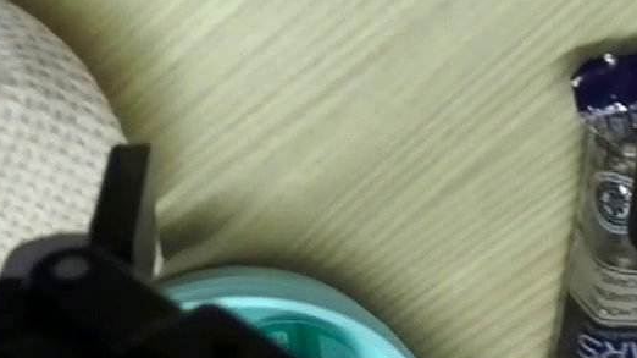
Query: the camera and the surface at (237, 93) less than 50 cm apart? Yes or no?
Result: Yes
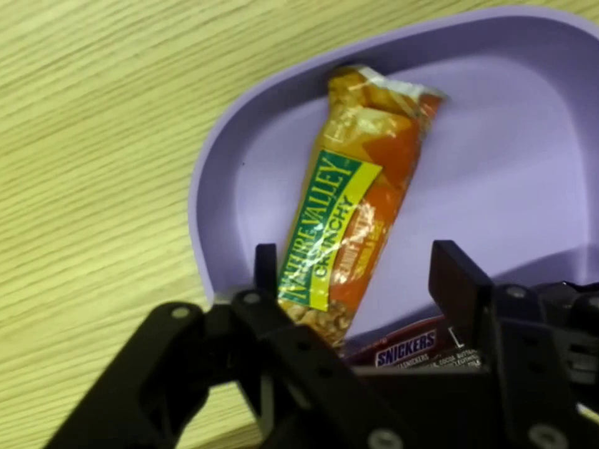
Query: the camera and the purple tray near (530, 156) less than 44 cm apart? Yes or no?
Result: Yes
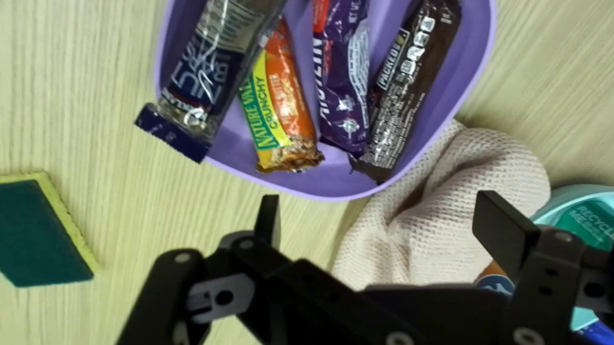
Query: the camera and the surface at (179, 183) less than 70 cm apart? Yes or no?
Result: Yes
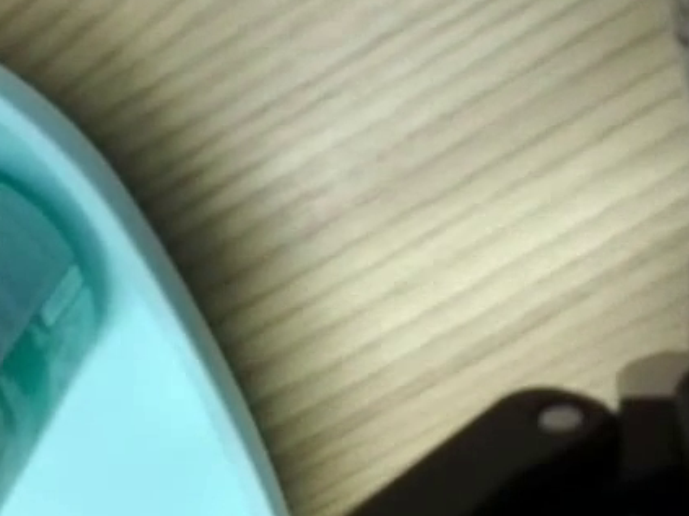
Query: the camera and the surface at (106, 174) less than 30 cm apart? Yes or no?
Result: Yes
